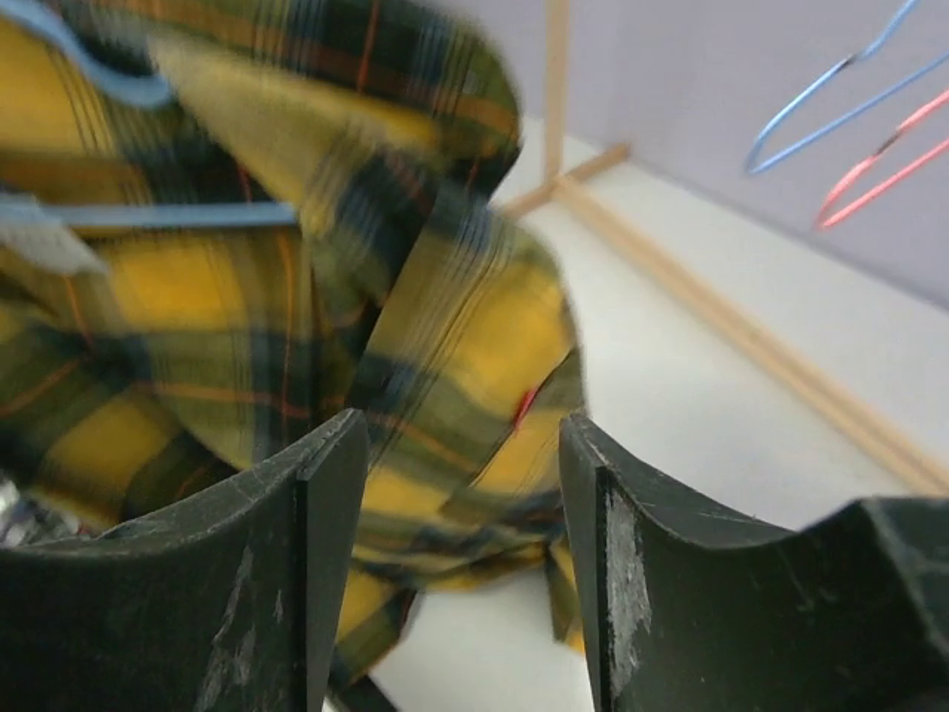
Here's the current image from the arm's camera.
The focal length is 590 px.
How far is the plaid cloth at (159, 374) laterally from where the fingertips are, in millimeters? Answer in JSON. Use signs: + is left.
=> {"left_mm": 166}
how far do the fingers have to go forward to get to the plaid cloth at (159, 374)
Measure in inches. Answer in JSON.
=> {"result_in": 3.9}
